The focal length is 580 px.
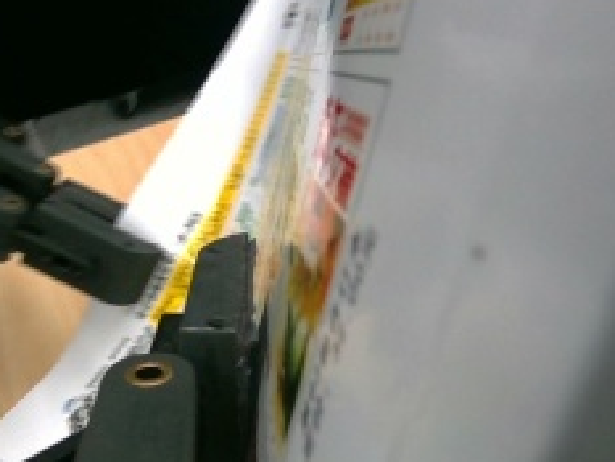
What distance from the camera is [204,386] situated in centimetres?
8.9

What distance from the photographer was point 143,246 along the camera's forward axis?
0.178m

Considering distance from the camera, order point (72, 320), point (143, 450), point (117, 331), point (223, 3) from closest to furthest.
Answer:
point (143, 450) < point (117, 331) < point (72, 320) < point (223, 3)

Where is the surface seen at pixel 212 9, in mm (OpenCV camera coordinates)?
(-237, -547, 1412)

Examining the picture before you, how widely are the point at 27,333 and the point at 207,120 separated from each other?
0.152m

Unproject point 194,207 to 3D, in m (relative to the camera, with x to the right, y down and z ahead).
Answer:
(-0.037, -0.008, 0.185)

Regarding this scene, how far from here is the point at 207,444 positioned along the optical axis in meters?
0.090

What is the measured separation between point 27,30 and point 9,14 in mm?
50

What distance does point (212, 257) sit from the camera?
117 mm

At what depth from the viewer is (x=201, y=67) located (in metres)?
1.504

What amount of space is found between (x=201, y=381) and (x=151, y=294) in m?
0.096

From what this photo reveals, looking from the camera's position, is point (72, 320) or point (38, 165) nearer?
point (38, 165)

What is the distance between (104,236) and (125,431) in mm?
114

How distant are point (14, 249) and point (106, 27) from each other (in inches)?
49.32

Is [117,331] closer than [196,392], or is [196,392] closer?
[196,392]

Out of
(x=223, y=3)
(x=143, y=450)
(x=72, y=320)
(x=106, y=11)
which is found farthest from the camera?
(x=223, y=3)

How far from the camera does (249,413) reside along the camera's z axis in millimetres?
93

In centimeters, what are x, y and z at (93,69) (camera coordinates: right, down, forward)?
(-50.0, -37.6, 130.7)

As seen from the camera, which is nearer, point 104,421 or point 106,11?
point 104,421

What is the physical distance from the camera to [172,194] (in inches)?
7.34

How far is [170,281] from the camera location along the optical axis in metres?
0.180

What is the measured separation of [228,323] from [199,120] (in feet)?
0.369

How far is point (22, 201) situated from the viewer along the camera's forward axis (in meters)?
0.167
